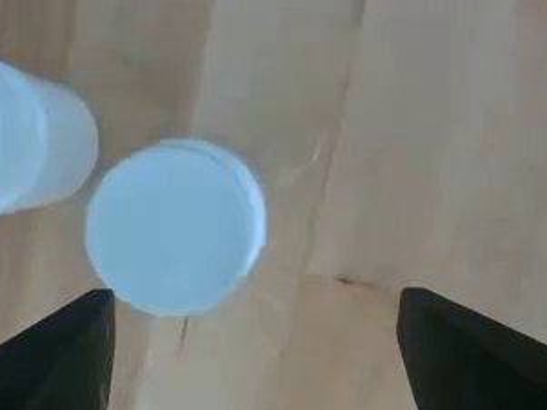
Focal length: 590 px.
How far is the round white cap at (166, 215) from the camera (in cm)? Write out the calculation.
True span ≈ 3.5 cm
Opposite edges: (117, 166), (235, 284)
Span in pixels = √((235 - 117)² + (284 - 166)²) = 167 px
Depth = focal length · true span / span in pixels = 590 · 3.5 / 167 = 12.4 cm
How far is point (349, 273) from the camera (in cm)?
19.2
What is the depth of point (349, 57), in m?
0.19
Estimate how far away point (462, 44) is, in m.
0.18
